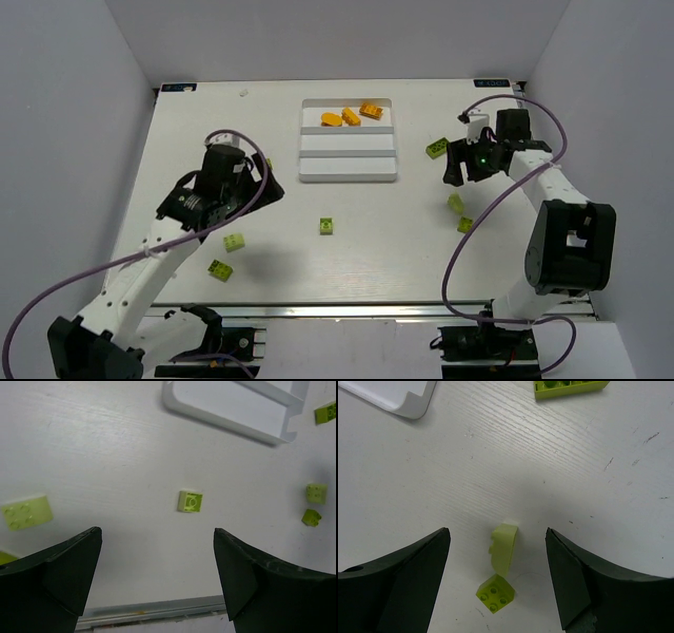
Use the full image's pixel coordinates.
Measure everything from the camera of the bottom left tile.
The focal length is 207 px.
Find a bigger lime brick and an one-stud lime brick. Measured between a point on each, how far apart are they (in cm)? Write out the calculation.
Bigger lime brick: pixel (26, 513), depth ≈ 24.6 cm
One-stud lime brick: pixel (190, 500), depth ≈ 33.3 cm
Offset in the image plane ≈ 20.9 cm
Depth offset = 33.3 − 24.6 = 8.7 cm
Total distance = √(offset in the image plane² + depth offset²) = √(20.9² + 8.7²) = 22.6 cm
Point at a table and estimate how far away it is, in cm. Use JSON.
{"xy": [105, 444], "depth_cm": 28.5}
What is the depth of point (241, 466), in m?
0.388
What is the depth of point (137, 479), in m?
0.312
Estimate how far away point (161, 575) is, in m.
0.361
